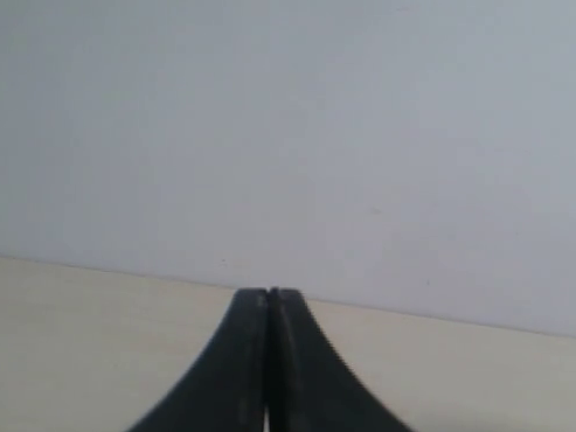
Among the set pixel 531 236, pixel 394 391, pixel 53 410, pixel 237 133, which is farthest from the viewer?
pixel 531 236

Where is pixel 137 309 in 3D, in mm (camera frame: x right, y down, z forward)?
(-164, 102, 629)

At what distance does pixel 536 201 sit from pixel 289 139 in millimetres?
294

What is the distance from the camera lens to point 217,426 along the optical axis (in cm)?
7.1

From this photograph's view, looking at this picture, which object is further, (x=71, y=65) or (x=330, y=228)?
(x=330, y=228)

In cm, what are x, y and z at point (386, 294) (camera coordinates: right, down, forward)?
(11.9, 9.5, 71.3)

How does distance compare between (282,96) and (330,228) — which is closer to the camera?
(282,96)

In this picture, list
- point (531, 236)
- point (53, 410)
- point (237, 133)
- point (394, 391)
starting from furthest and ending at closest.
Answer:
point (531, 236)
point (237, 133)
point (394, 391)
point (53, 410)

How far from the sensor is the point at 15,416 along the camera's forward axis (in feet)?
1.476

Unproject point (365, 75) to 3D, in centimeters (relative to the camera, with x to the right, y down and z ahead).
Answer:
(8.2, -15.1, 61.0)

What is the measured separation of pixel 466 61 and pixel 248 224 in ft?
0.982

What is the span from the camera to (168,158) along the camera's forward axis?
63.6 centimetres

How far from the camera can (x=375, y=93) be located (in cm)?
61.8

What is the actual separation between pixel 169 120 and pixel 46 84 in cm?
13.4

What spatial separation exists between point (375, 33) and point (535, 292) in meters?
0.371

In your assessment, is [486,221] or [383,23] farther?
[486,221]

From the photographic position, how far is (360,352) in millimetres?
626

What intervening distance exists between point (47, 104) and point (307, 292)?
0.368m

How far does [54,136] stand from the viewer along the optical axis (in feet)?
2.035

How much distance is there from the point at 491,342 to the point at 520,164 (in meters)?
0.212

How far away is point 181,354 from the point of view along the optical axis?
56.3 centimetres

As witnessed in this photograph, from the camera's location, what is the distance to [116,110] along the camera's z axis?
24.09 inches

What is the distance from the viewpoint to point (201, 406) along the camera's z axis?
7.5 centimetres
